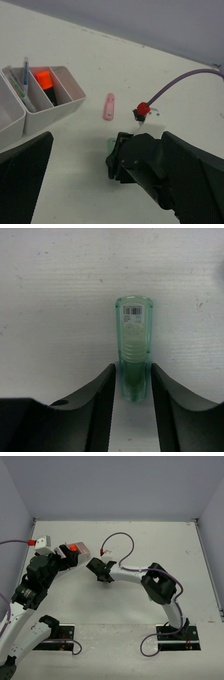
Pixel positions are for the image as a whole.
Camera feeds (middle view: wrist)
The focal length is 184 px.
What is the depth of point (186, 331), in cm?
14.2
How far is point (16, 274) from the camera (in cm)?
13.7
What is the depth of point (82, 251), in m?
0.13
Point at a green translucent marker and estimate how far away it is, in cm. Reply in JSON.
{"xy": [134, 344], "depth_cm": 13.1}
